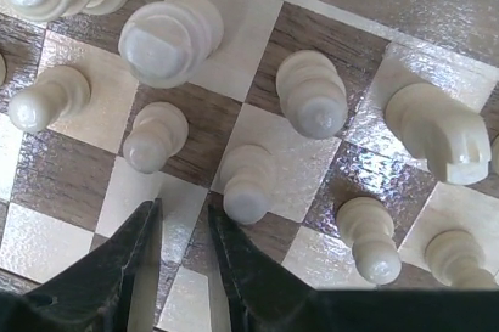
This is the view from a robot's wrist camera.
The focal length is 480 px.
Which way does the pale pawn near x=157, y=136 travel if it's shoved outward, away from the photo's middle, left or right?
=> left
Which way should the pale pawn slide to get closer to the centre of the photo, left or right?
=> right
